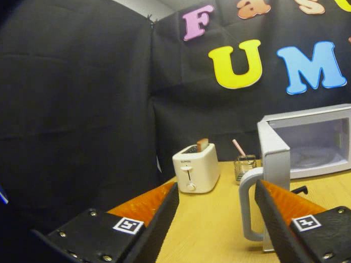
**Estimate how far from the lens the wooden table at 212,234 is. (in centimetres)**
About 30.5 centimetres.

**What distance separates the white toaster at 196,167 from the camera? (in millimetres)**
About 510 millimetres.

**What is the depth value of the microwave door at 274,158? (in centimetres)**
About 13.6 centimetres.

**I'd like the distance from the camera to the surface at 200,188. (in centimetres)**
About 51.6 centimetres.

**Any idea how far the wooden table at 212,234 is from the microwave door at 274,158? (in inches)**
About 11.7 inches.

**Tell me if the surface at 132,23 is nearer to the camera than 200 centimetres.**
Yes.

